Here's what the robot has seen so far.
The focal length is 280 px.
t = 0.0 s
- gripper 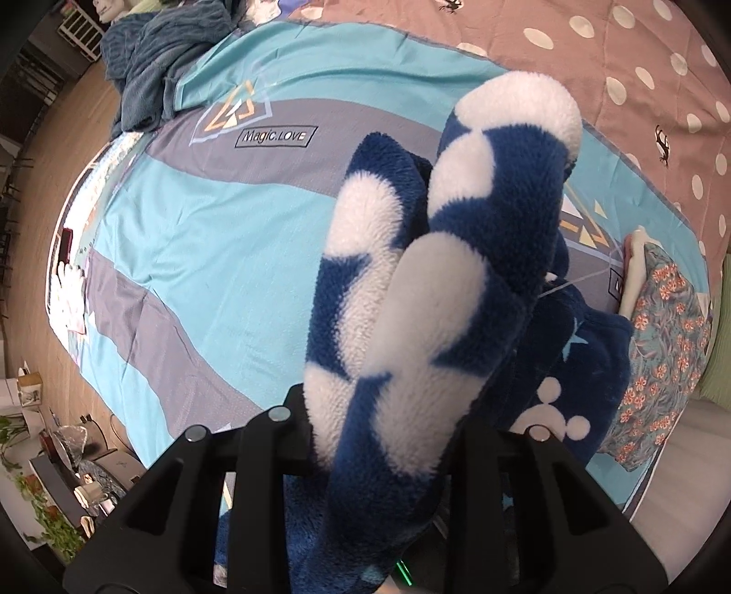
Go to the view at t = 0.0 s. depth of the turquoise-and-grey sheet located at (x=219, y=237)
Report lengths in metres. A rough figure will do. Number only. 0.37
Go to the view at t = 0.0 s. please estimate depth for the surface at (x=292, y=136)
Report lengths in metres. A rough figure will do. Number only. 0.36
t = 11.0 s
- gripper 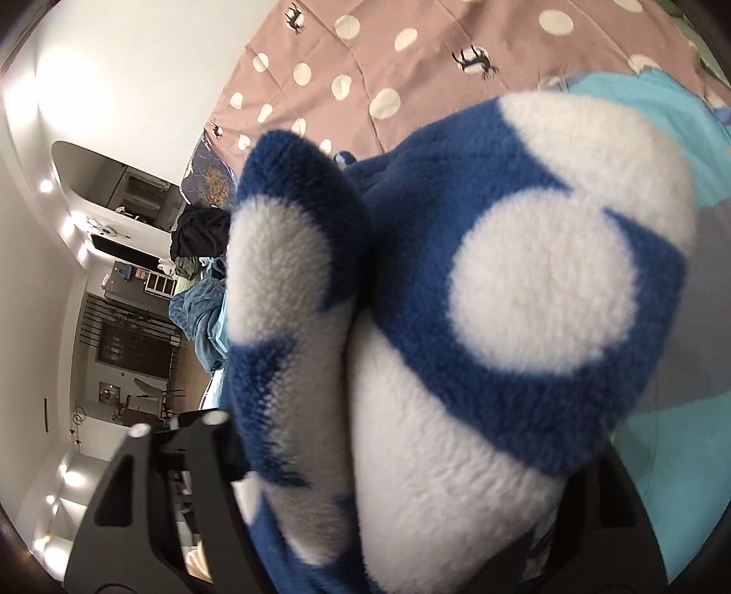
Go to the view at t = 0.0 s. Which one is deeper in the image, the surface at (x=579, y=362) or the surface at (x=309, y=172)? surface at (x=309, y=172)
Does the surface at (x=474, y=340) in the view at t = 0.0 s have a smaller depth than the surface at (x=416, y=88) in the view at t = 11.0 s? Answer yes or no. Yes.
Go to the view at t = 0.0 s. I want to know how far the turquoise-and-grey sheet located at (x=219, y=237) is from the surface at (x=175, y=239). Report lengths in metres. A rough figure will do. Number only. 0.14
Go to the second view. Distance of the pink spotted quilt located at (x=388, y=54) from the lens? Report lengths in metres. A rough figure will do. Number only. 0.46
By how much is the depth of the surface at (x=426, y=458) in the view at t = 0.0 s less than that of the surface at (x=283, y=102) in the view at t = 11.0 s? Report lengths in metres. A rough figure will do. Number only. 0.63
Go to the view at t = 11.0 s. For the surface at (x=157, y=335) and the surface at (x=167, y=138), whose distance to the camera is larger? surface at (x=157, y=335)
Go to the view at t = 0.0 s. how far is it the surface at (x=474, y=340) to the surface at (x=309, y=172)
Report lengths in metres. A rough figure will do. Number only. 0.32
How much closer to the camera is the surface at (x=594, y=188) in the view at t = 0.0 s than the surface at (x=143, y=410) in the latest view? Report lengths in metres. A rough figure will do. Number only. 3.15
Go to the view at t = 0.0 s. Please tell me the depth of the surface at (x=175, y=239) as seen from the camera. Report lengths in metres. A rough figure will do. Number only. 0.42
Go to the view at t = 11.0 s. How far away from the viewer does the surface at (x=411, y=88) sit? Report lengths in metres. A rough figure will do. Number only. 0.44
